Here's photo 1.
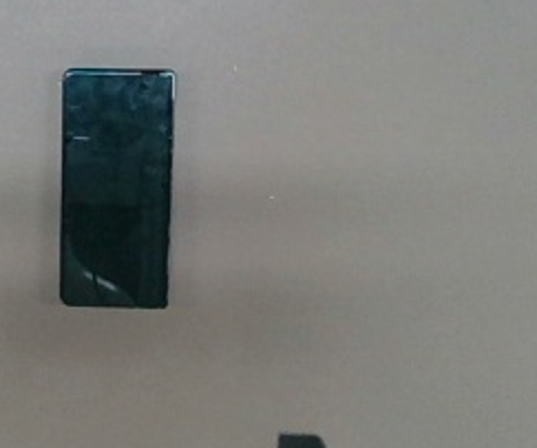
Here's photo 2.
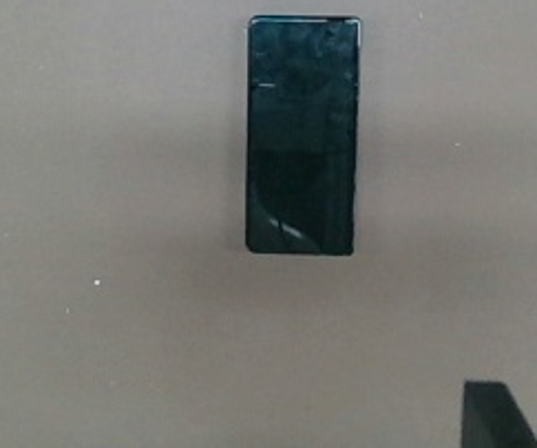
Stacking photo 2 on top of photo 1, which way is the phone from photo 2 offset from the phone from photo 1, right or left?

Right.

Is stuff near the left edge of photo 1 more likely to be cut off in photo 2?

No.

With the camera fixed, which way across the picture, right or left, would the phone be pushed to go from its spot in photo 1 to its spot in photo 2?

Right.

